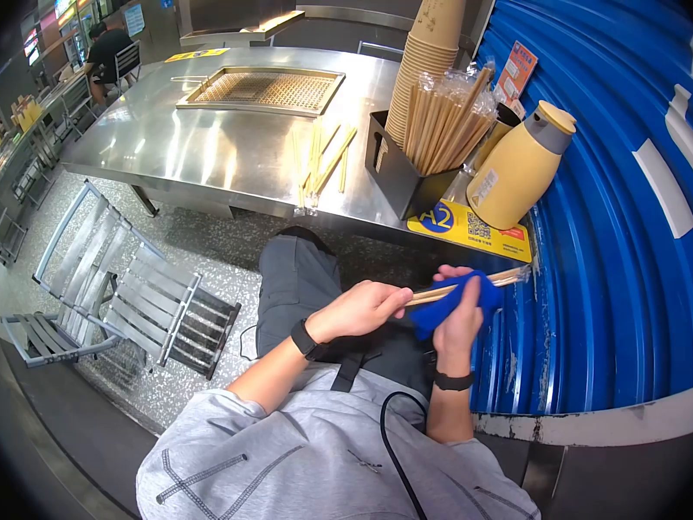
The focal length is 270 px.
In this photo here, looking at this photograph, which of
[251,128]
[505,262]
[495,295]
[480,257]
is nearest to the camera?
[495,295]

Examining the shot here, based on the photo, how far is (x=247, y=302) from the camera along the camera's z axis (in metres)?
1.085

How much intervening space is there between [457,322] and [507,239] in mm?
293

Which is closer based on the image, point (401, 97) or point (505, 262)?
point (401, 97)

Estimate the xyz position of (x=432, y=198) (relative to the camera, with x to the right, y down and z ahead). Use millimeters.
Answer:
(166, -117, 484)

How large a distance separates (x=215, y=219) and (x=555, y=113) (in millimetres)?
1431

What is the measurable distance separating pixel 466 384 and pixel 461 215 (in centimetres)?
34.1

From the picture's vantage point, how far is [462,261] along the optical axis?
915mm

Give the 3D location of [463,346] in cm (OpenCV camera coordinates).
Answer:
(16.7, 12.6, 34.2)

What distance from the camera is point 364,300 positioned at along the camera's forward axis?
0.355 meters

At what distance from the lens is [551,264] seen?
43.6 centimetres

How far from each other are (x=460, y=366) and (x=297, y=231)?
0.471 meters

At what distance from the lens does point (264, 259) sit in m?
0.633

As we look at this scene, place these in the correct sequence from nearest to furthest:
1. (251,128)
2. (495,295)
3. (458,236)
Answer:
1. (495,295)
2. (458,236)
3. (251,128)

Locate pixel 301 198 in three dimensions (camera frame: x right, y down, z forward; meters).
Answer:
(-0.087, -0.118, 0.496)

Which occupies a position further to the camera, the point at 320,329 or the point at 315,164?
the point at 315,164

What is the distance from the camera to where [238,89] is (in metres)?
0.700

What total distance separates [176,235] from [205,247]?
20.5 centimetres

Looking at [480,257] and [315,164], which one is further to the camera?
[480,257]

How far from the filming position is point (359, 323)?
347 millimetres

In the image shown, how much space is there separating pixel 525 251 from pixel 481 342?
0.284 m

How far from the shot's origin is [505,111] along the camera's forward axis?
0.467 meters

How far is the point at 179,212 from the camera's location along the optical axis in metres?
1.266
